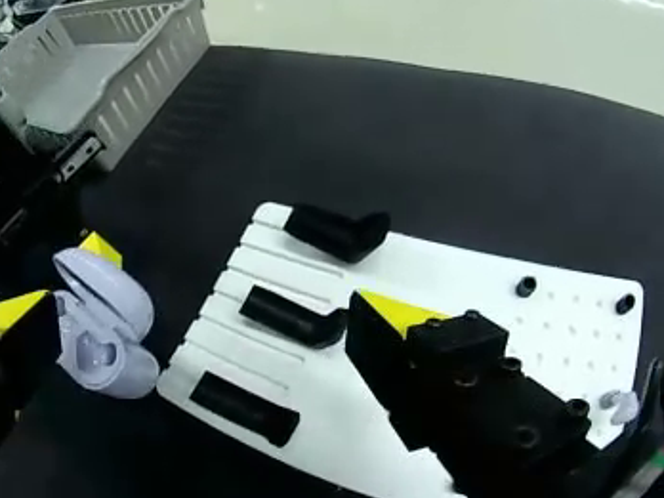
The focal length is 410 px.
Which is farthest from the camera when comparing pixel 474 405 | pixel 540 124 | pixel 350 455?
pixel 540 124

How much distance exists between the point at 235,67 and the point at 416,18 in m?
1.625

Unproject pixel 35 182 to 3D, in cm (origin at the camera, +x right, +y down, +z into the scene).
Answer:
(-15.2, -2.9, 16.6)

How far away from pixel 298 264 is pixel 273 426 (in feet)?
0.364

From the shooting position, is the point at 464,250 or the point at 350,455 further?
the point at 464,250

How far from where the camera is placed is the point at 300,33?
5.667 ft

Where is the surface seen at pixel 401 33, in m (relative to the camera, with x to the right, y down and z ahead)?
(0.363, -0.928, 1.621)

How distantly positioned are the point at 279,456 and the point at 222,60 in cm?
40.0

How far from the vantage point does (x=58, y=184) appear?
0.572ft

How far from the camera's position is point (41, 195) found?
16.8cm

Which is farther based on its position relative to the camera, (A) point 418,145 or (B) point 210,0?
(B) point 210,0

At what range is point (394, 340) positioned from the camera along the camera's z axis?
0.102 meters

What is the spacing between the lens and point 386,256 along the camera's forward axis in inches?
10.50

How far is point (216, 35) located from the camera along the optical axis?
184.6cm

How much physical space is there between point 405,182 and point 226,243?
140mm

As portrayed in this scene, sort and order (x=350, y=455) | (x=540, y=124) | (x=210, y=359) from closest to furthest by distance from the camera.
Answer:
(x=350, y=455) → (x=210, y=359) → (x=540, y=124)

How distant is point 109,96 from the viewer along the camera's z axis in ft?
1.010

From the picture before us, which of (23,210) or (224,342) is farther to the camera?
(224,342)

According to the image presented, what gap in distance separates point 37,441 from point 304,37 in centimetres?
187.8

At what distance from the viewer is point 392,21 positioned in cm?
167.9

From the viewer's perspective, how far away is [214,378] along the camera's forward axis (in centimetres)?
21.6

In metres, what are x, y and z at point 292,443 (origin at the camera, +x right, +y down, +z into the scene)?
(-0.015, 0.114, 0.216)

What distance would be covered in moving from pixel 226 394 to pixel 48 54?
0.602 meters
